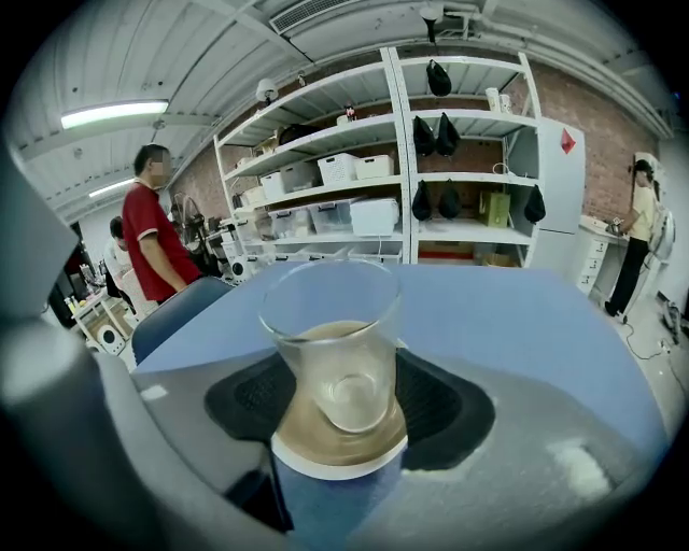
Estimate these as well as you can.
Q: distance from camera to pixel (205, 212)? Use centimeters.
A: 286.3
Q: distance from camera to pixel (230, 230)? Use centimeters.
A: 217.9
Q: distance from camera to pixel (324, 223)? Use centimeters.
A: 140.3
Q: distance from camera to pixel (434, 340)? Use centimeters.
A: 17.4
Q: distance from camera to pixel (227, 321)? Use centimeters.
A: 26.2
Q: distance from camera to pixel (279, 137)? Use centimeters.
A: 119.3
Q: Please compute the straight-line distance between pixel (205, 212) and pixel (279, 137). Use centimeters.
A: 302.3
